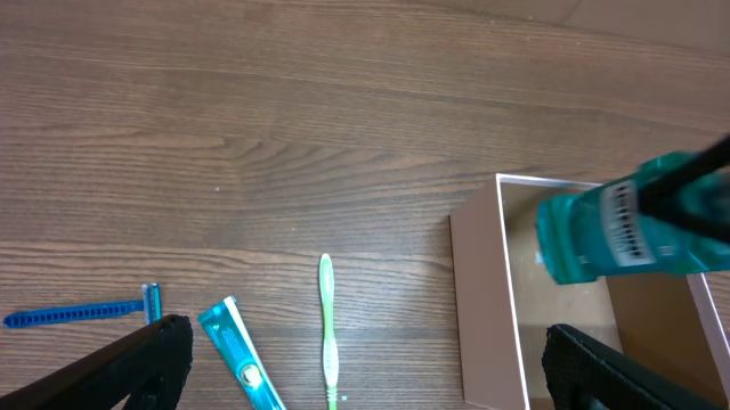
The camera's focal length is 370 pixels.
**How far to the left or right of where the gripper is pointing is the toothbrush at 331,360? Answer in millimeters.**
30 mm left

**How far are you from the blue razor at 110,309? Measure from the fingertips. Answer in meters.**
About 0.311 m

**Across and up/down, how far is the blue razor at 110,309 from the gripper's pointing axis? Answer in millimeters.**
217 mm left and 144 mm down

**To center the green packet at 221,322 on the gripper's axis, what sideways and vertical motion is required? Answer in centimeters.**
12.5 cm left and 15.9 cm down

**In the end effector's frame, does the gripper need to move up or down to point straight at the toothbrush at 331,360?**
Down

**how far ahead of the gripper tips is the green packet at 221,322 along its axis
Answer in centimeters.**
About 17.1 cm

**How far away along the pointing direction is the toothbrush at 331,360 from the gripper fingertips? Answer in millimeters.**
About 160 mm

